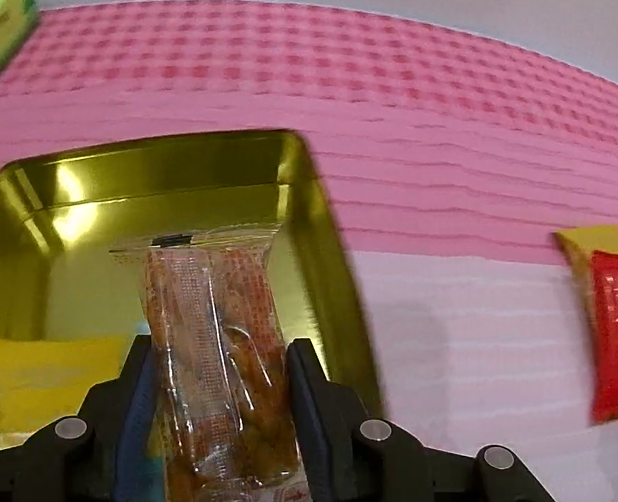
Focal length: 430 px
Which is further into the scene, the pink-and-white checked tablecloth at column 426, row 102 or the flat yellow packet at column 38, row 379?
It's the pink-and-white checked tablecloth.
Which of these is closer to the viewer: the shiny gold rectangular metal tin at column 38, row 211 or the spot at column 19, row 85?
The shiny gold rectangular metal tin at column 38, row 211 is in front.
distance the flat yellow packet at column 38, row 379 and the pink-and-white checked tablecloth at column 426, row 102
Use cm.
Best guess: 33.6 cm.
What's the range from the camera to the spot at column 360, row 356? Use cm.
Looks like 17.7 cm.
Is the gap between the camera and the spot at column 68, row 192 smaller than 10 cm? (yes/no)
no
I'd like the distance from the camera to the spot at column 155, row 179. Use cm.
Somewhere near 23.1 cm.
